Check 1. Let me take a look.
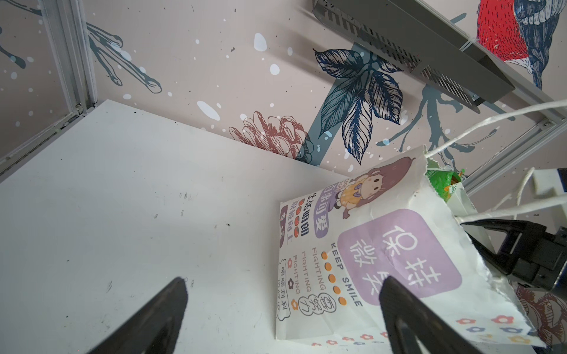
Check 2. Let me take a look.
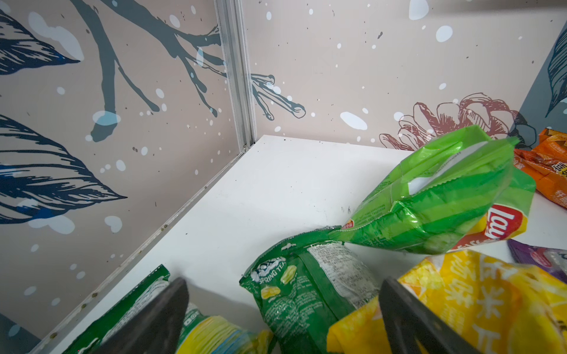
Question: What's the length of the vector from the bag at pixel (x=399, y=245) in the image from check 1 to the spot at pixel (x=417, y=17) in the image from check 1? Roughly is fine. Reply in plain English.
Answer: The real-world distance between the bag at pixel (x=399, y=245) in the image from check 1 and the spot at pixel (x=417, y=17) in the image from check 1 is approximately 433 mm.

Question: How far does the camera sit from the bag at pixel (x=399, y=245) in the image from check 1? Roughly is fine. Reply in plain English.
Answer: The bag at pixel (x=399, y=245) in the image from check 1 lies at roughly 158 mm from the camera.

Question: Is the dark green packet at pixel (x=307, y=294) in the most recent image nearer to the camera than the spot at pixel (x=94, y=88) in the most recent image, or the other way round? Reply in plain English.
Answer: Weighing the spot at pixel (x=94, y=88) in the most recent image against the dark green packet at pixel (x=307, y=294) in the most recent image for camera distance, the nearer is the dark green packet at pixel (x=307, y=294) in the most recent image.

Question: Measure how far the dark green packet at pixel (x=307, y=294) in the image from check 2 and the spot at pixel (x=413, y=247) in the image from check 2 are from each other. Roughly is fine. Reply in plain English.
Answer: Between the dark green packet at pixel (x=307, y=294) in the image from check 2 and the spot at pixel (x=413, y=247) in the image from check 2, the distance is 109 mm.

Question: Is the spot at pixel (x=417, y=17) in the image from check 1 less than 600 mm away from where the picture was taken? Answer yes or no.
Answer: Yes

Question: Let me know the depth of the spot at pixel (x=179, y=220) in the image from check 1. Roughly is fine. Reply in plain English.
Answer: Measured from the camera, the spot at pixel (x=179, y=220) in the image from check 1 is 351 mm away.

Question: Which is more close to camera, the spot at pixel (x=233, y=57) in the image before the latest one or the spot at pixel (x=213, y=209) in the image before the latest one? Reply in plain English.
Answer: Comparing the spot at pixel (x=233, y=57) in the image before the latest one with the spot at pixel (x=213, y=209) in the image before the latest one, the nearer to the camera is the spot at pixel (x=213, y=209) in the image before the latest one.

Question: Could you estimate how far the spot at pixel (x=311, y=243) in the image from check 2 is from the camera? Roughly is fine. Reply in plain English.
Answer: The distance between the lens and the spot at pixel (x=311, y=243) in the image from check 2 is 210 mm.

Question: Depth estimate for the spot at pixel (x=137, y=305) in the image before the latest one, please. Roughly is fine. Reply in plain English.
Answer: Looking through the camera, the spot at pixel (x=137, y=305) in the image before the latest one is about 254 mm away.

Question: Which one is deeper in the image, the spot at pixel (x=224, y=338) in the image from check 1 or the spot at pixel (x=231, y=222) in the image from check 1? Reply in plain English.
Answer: When the spot at pixel (x=231, y=222) in the image from check 1 and the spot at pixel (x=224, y=338) in the image from check 1 are compared by camera distance, the farther is the spot at pixel (x=231, y=222) in the image from check 1.

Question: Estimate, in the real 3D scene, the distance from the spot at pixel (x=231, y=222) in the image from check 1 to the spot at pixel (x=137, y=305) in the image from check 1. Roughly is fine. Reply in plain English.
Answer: The straight-line distance between the spot at pixel (x=231, y=222) in the image from check 1 and the spot at pixel (x=137, y=305) in the image from check 1 is 175 mm.

